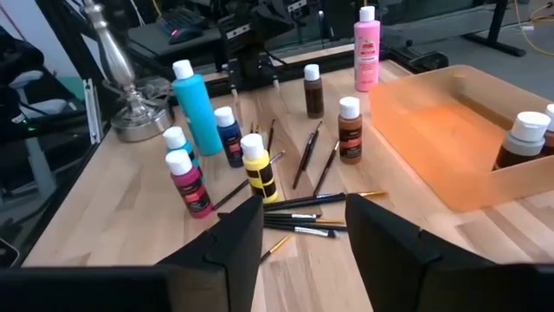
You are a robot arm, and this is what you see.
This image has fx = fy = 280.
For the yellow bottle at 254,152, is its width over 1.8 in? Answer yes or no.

No.

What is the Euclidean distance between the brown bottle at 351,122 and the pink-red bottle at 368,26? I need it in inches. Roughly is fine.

Close to 10 in.

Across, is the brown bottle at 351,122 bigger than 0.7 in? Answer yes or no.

Yes.

